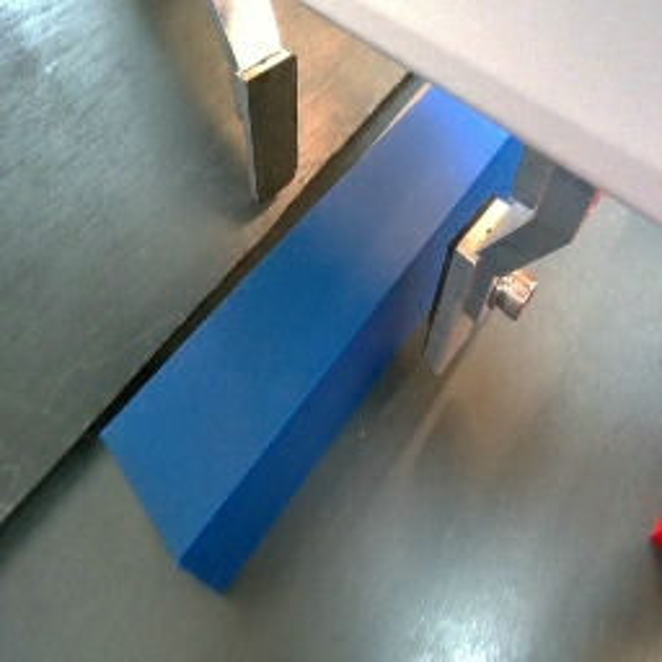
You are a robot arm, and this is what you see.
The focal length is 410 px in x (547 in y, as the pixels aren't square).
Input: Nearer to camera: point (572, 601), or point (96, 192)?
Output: Point (572, 601).
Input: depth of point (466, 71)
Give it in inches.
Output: 2.5 in.
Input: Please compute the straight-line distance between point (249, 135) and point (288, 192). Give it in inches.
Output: 1.1 in.
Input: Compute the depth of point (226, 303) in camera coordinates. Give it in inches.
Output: 4.9 in.
